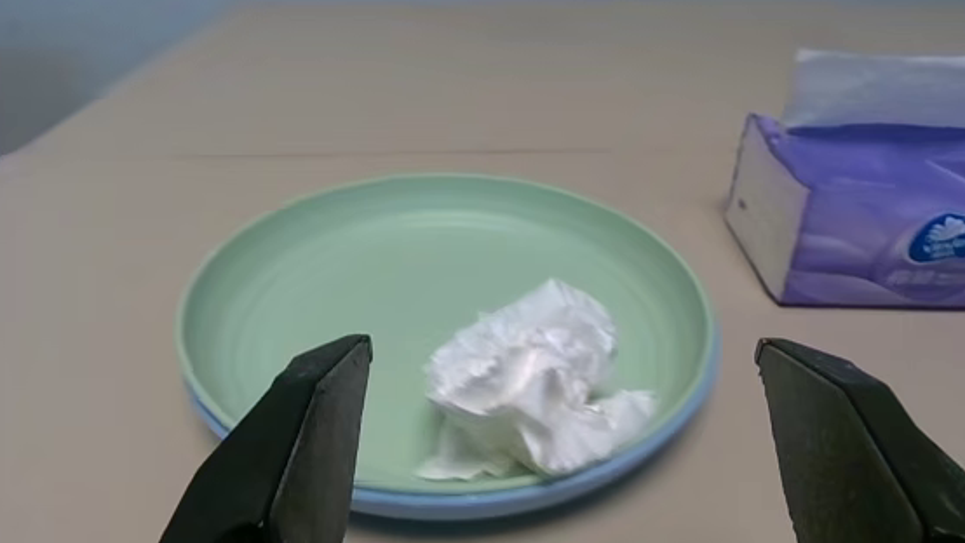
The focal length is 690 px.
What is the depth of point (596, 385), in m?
0.238
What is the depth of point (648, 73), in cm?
63.3
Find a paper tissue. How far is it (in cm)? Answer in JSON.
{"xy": [896, 190], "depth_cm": 27.3}
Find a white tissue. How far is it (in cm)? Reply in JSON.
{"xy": [512, 378], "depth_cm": 18.9}
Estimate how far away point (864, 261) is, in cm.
27.9
